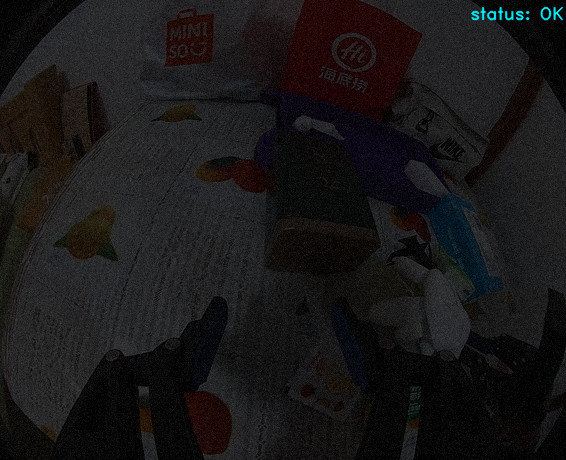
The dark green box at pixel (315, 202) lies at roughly 5.8 in from the camera.
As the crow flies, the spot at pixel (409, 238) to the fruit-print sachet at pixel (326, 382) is 6.4 in.
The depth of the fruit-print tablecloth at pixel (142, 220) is 6.9 in.
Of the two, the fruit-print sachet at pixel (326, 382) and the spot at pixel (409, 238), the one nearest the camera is the fruit-print sachet at pixel (326, 382).
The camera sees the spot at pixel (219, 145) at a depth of 9.9 in.
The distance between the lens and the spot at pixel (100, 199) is 6.8 in.
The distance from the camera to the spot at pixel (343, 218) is 5.8 in.
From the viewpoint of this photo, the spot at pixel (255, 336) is 5.9 in away.
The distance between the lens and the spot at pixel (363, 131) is 14.4 in.
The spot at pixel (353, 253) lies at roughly 6.3 in from the camera.
